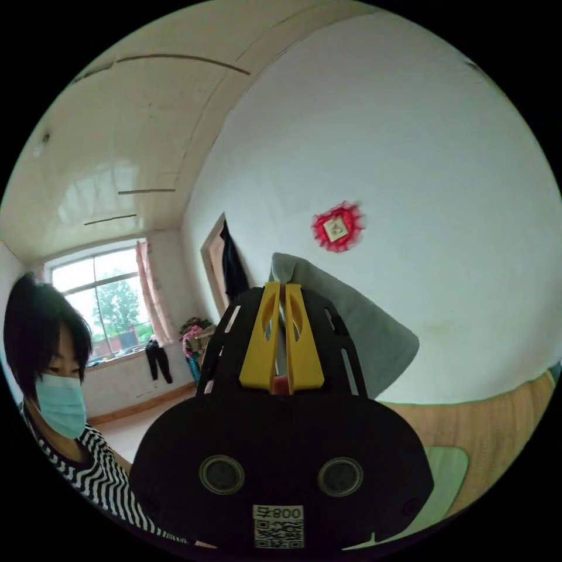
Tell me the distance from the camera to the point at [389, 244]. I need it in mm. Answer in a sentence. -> Along the camera's viewing axis, the point at [389, 244] is 595 millimeters out.
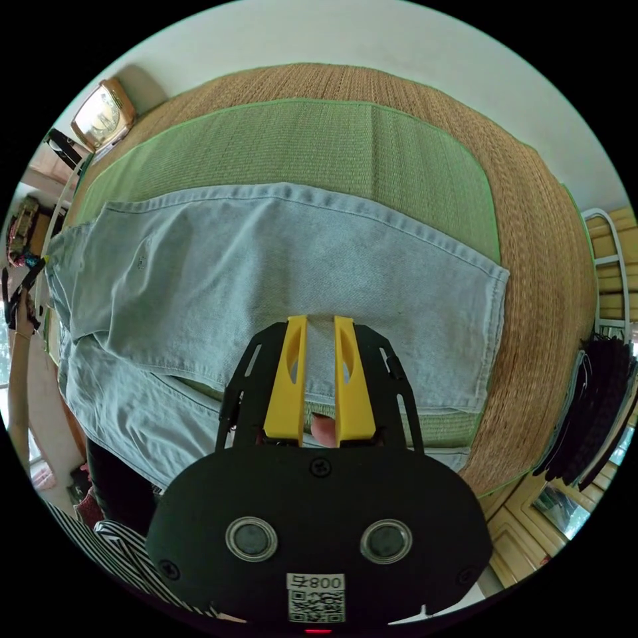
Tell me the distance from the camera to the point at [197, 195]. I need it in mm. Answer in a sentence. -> Along the camera's viewing axis, the point at [197, 195] is 200 millimeters out.
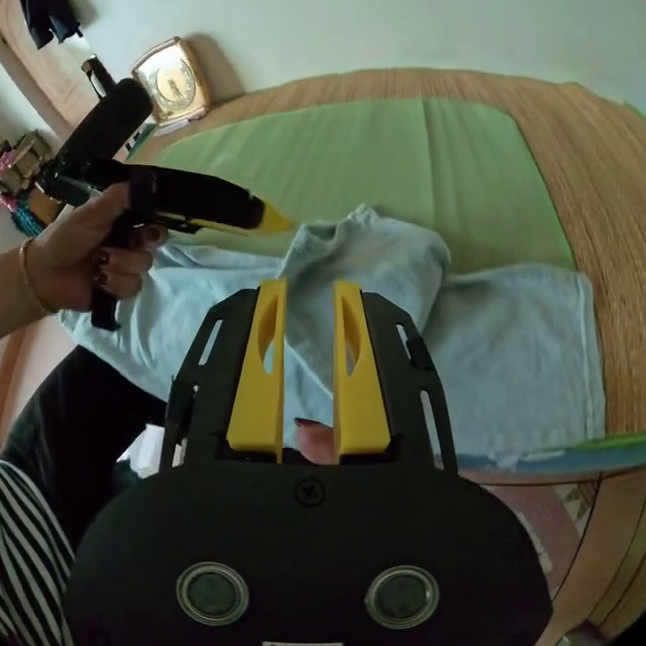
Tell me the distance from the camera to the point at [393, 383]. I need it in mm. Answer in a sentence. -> Along the camera's viewing axis, the point at [393, 383] is 78 millimeters out.
